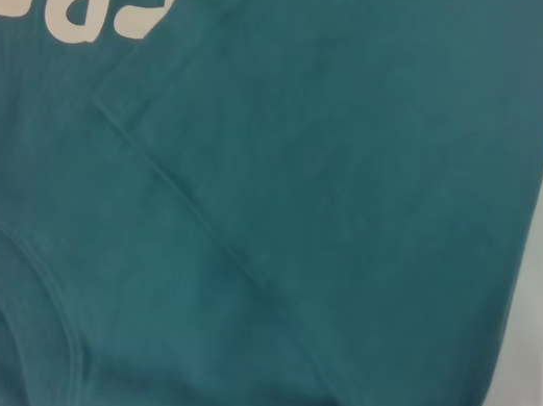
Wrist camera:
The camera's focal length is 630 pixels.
From the viewpoint of this photo, point (157, 402) is 10in away.
Measured point to point, point (33, 132) and point (28, 242) are 2in apart.
Ranking point (104, 105) and point (484, 143) by depth, the farther comes out as point (104, 105).
Depth-wise, of point (33, 132) and point (252, 279), the nearer is point (252, 279).
